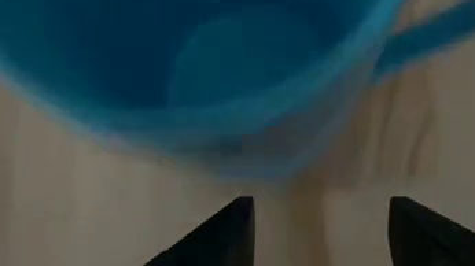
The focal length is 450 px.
- How far must the jaws travel forward to reach the level of the blue mug at <183, 14>? Give it in centimeters.
- 5.5 centimetres.
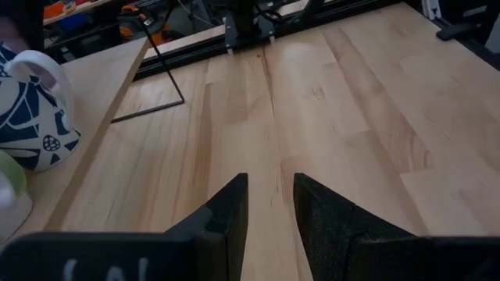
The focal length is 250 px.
- How far must the jaws travel forward to reach the level of the blue mug at <41, 136>? Give it in centimeters.
- 12.6 centimetres.
